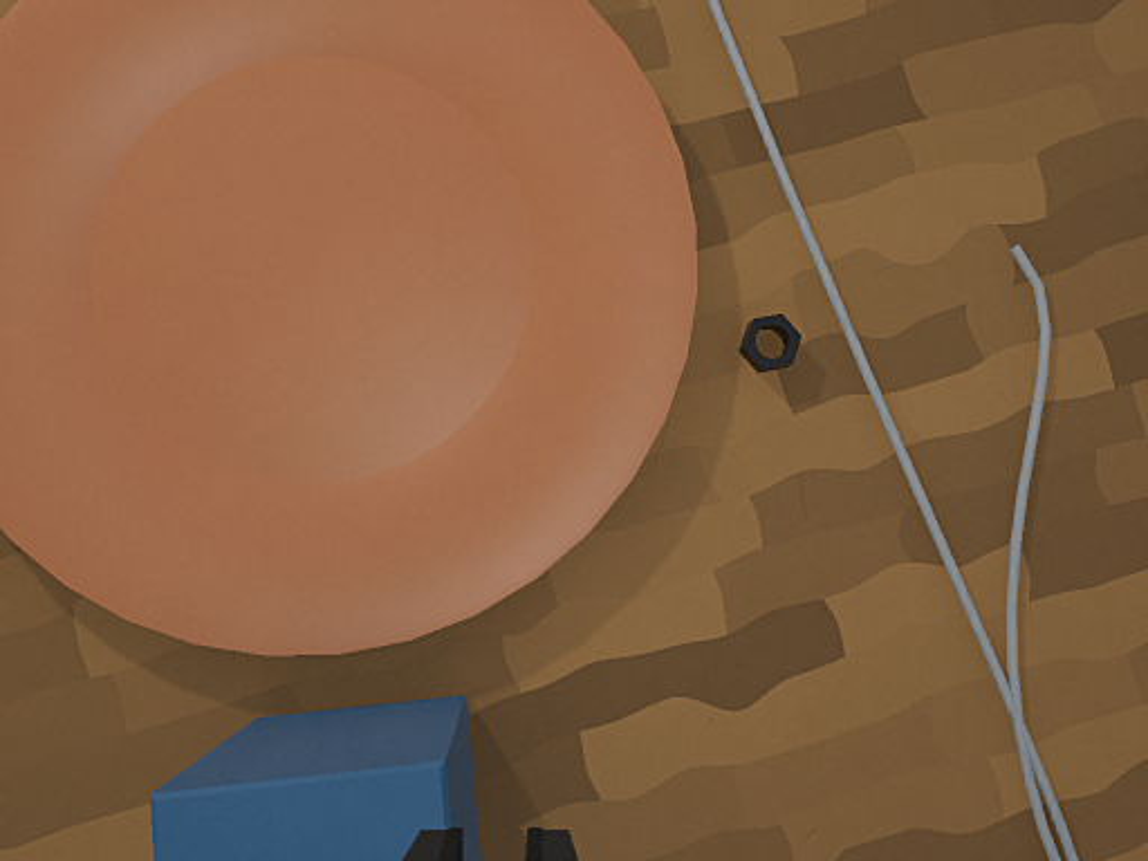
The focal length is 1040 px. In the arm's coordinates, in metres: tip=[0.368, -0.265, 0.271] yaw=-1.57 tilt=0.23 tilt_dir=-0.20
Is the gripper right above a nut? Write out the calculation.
Nut: at (781, 330)
Spot straight below the gripper: (509, 666)
Offset right in the picture: about 0.085 m
Offset up in the picture: about 0.103 m
Picture right, in the arm's axes = (cos(yaw), sin(yaw)) = (cos(-1.57), sin(-1.57)) = (0.001, -1.000)
Picture up, in the arm's axes = (-sin(yaw), cos(yaw)) = (1.000, 0.001)
Move = offset right * picture right + offset up * picture up = 0.085 * (0.001, -1.000) + 0.103 * (1.000, 0.001) = (0.103, -0.085) m
Goal = tip + move = (0.368, -0.265) + (0.103, -0.085) = (0.471, -0.350) m
Length of the move = sqrt(0.103^2 + (-0.085)^2) = 0.134 m
Lined up (within 0.02 m)? 0.134 >= 0.02, so no
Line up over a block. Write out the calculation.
Block: at (323, 788)
Spot straight below the gripper: (509, 666)
Offset right in the picture: about -0.038 m
Offset up in the picture: about -0.013 m
Picture right, in the arm's axes = (cos(yaw), sin(yaw)) = (cos(-1.57), sin(-1.57)) = (0.001, -1.000)
Picture up, in the arm's axes = (-sin(yaw), cos(yaw)) = (1.000, 0.001)
Move = offset right * picture right + offset up * picture up = -0.038 * (0.001, -1.000) + (-0.013) * (1.000, 0.001) = (-0.013, 0.038) m
Goal = tip + move = (0.368, -0.265) + (-0.013, 0.038) = (0.355, -0.227) m
Length of the move = sqrt((-0.013)^2 + 0.038^2) = 0.040 m
Lined up already (within 0.02 m)? 0.040 >= 0.02, so no
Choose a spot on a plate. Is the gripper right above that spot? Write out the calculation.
Plate: at (328, 306)
Spot straight below the gripper: (509, 666)
Offset right in the picture: about -0.056 m
Offset up in the picture: about 0.110 m
Picture right, in the arm's axes = (cos(yaw), sin(yaw)) = (cos(-1.57), sin(-1.57)) = (0.001, -1.000)
Picture up, in the arm's axes = (-sin(yaw), cos(yaw)) = (1.000, 0.001)
Move = offset right * picture right + offset up * picture up = -0.056 * (0.001, -1.000) + 0.110 * (1.000, 0.001) = (0.110, 0.056) m
Goal = tip + move = (0.368, -0.265) + (0.110, 0.056) = (0.478, -0.209) m
Length of the move = sqrt(0.110^2 + 0.056^2) = 0.123 m
Lined up (within 0.02 m)? 0.123 >= 0.02, so no
